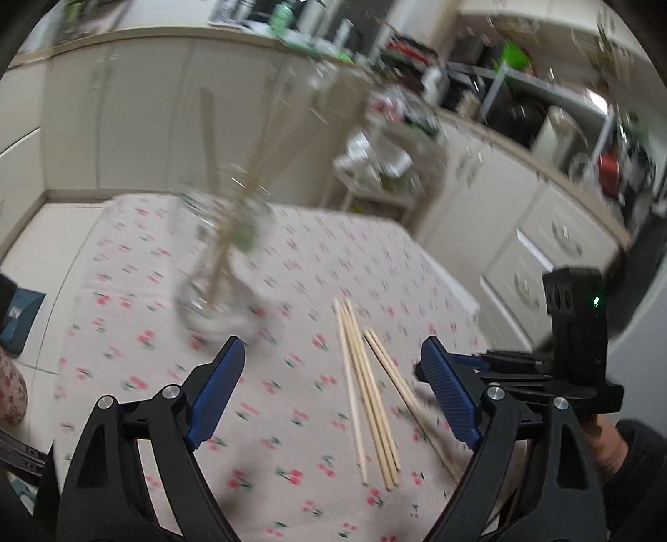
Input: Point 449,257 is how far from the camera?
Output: Maybe 99.2 cm.
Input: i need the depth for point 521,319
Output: It's 66.9 cm away.
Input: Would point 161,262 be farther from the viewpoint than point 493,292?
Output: No.
